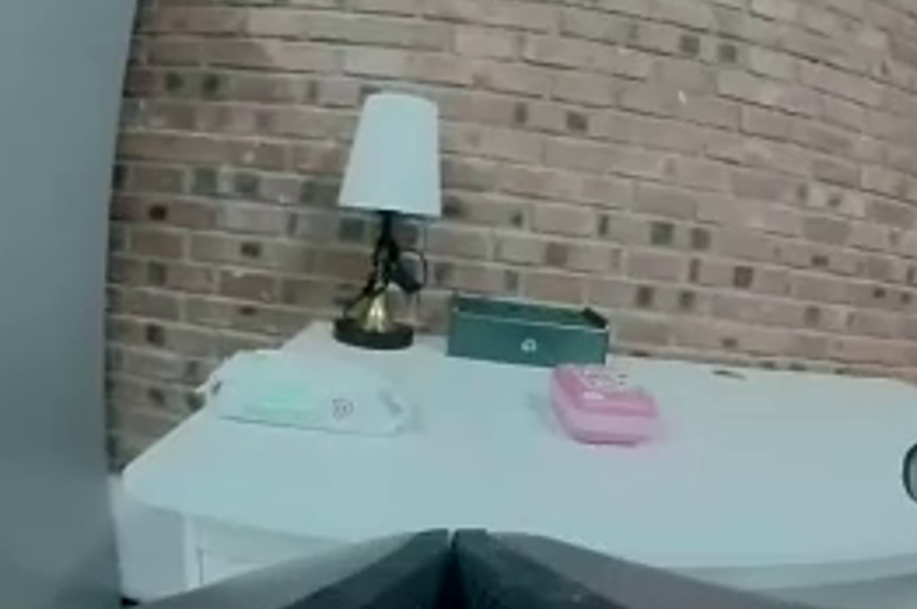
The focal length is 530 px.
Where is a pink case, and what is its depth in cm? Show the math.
Location: (600, 404)
Edges: (554, 407), (659, 407)
Span in the image = 659 - 554 = 105 px
Real span ≈ 11.1 cm
Depth = focal length * real span / span in the image = 530 * 11.1 / 105 = 56.0 cm
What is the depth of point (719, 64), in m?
0.924
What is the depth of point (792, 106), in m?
0.935
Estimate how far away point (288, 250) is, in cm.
94.3
